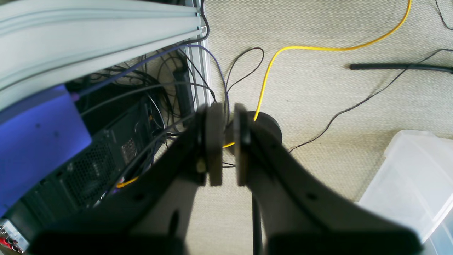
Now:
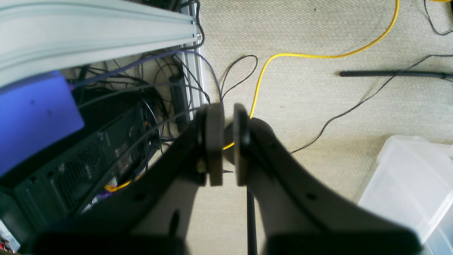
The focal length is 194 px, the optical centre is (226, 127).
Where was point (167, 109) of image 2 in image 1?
[172, 103]
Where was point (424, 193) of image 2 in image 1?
[431, 189]
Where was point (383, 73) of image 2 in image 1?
[395, 66]
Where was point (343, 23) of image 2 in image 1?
[355, 14]
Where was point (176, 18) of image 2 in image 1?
[180, 11]
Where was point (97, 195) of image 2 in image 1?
[105, 191]
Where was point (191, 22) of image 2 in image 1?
[196, 14]
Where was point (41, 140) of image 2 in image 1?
[49, 162]
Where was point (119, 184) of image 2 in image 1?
[126, 180]
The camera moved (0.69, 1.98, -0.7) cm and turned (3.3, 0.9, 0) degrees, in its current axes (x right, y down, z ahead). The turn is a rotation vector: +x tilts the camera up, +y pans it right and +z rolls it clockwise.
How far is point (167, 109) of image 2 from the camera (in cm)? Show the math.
Match in image 1: (172, 103)
Lens distortion: small
Without the rotation = (172, 103) rotated by (-3.3, -0.9, 0) degrees = (169, 114)
Shift in y = 114 - 109 = 5 px, too small to triangulate
Estimated depth ≈ 71.3 cm
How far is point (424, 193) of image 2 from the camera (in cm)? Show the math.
Match in image 1: (431, 189)
Lens distortion: small
Without the rotation = (431, 189) rotated by (-3.3, -0.9, 0) degrees = (429, 200)
Shift in y = 200 - 193 = 7 px, too small to triangulate
Estimated depth ≈ 55.6 cm
